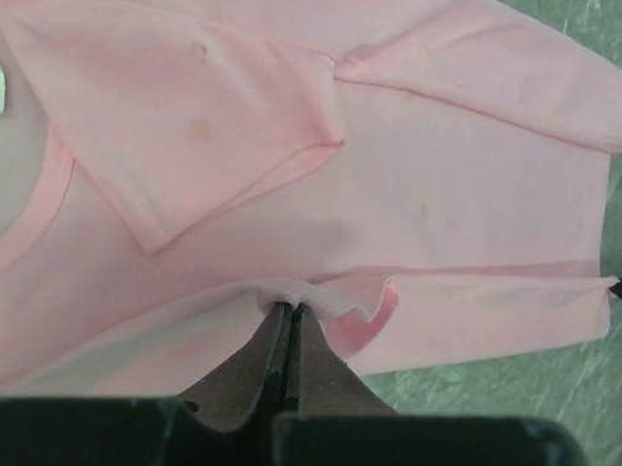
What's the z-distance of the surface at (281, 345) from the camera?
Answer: about 107mm
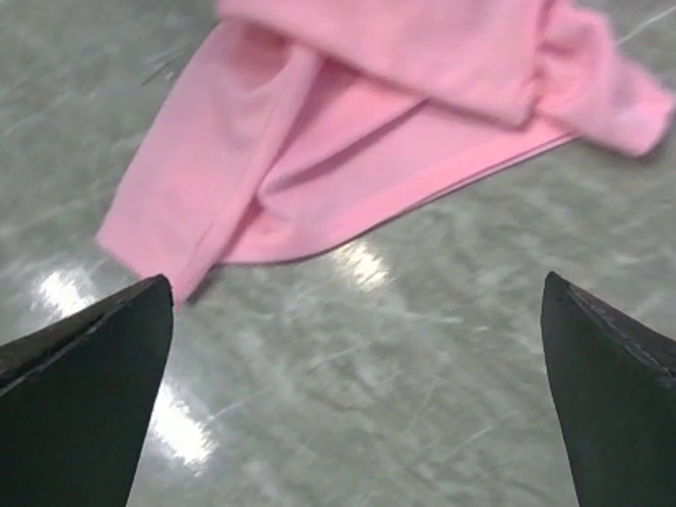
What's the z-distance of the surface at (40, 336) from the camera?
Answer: about 110mm
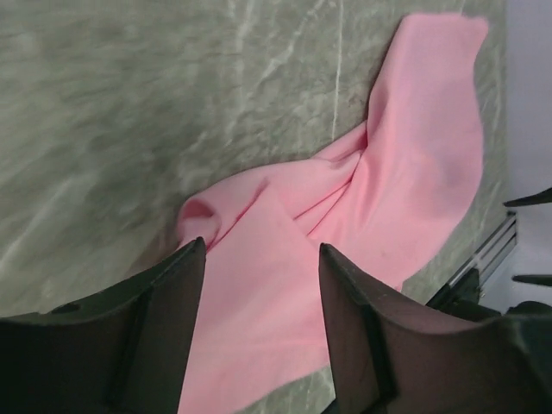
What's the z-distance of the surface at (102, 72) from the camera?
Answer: about 193mm
